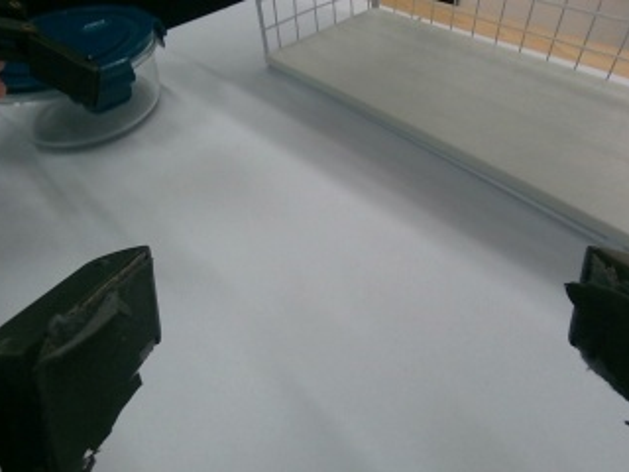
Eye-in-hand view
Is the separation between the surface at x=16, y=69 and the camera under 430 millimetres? Yes
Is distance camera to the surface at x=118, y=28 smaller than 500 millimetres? Yes
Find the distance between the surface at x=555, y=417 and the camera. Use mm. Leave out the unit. 187
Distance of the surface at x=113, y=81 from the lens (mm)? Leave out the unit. 316
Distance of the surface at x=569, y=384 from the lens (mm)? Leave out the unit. 196
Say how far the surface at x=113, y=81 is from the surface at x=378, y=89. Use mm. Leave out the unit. 206
